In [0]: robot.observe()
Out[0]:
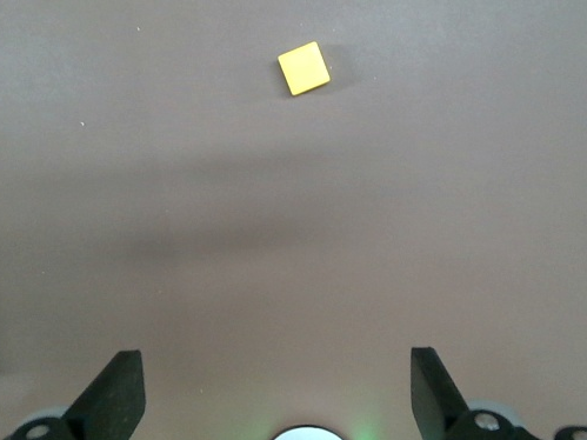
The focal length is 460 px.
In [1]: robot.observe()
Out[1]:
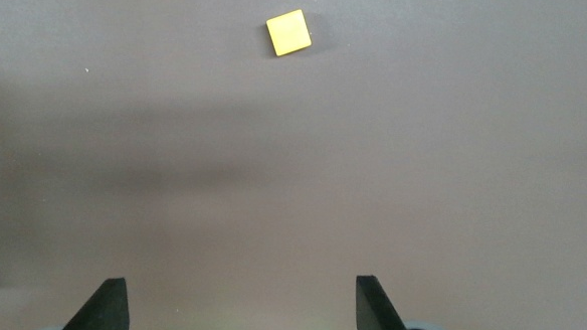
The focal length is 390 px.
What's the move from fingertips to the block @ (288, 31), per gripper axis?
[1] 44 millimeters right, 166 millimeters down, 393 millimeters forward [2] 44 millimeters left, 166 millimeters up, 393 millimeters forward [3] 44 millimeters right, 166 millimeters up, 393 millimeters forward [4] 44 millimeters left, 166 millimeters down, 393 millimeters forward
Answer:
[3]
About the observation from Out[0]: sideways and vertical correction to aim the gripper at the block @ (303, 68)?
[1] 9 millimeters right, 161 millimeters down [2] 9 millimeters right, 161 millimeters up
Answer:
[2]
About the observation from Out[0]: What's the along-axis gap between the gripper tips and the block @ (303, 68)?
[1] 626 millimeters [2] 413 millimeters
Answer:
[2]
